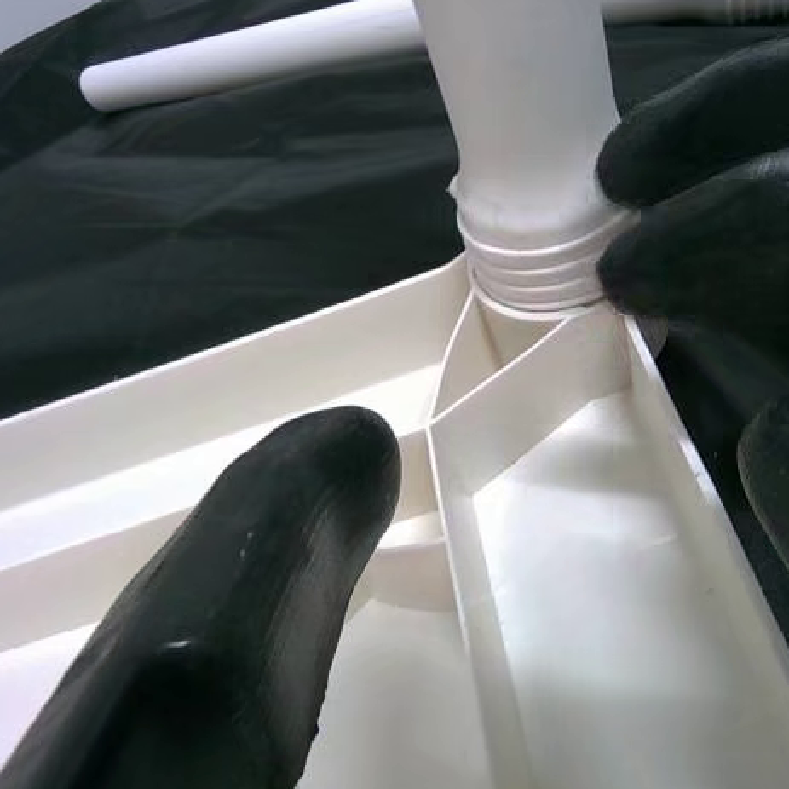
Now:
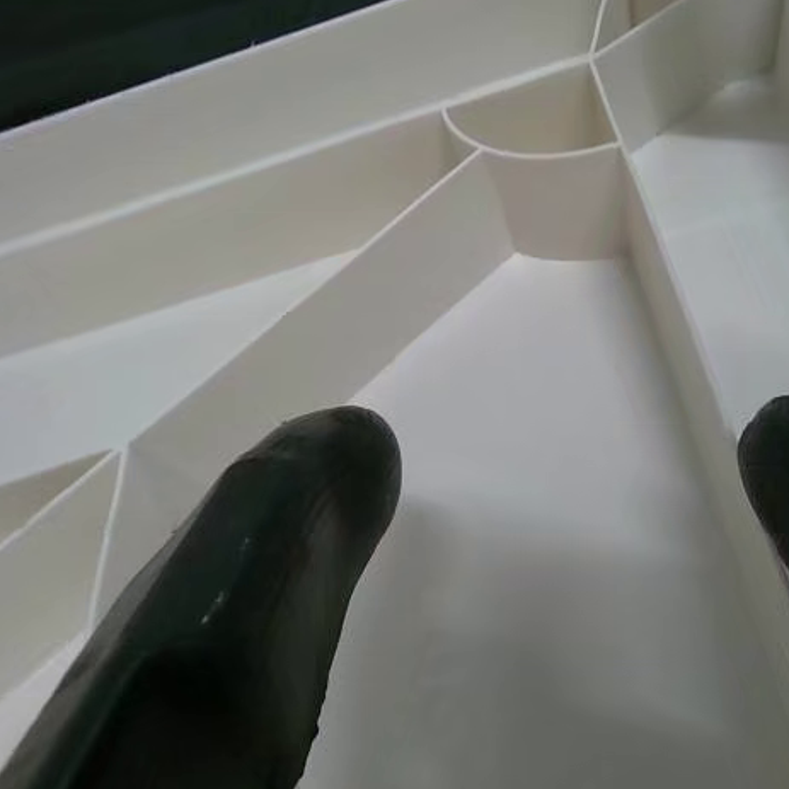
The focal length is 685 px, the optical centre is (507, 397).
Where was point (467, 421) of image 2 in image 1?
hidden
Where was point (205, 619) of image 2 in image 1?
on the gripper
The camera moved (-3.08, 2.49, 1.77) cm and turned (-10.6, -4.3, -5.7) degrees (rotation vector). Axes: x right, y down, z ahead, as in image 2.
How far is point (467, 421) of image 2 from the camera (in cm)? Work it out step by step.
Match in image 1: hidden, so can't triangulate
Depth by eye ≈ 15.1 cm
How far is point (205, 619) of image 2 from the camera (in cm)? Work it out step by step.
Match in image 1: it moves with the camera, so can't triangulate
Depth by eye ≈ 5.6 cm
